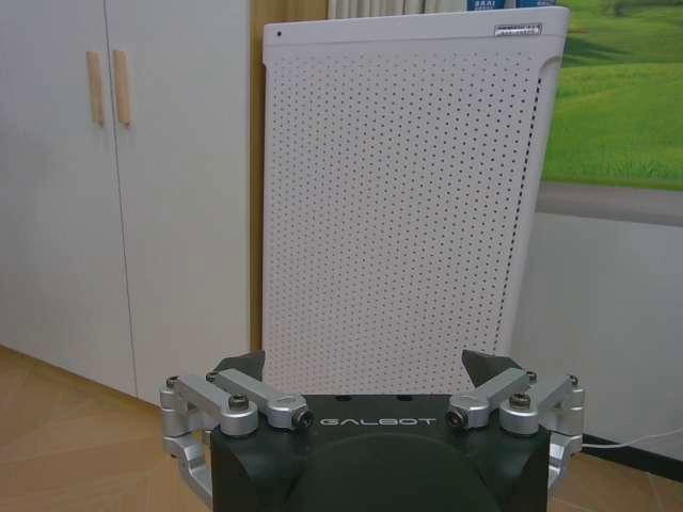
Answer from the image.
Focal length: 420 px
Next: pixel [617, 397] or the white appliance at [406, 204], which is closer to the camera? The white appliance at [406, 204].
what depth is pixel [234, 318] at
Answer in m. ~1.026 m.
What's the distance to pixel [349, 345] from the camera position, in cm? ~92.2 cm.
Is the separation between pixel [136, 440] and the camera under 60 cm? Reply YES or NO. NO.
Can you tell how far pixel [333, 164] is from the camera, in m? ~0.844 m.
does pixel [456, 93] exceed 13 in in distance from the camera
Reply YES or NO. YES.
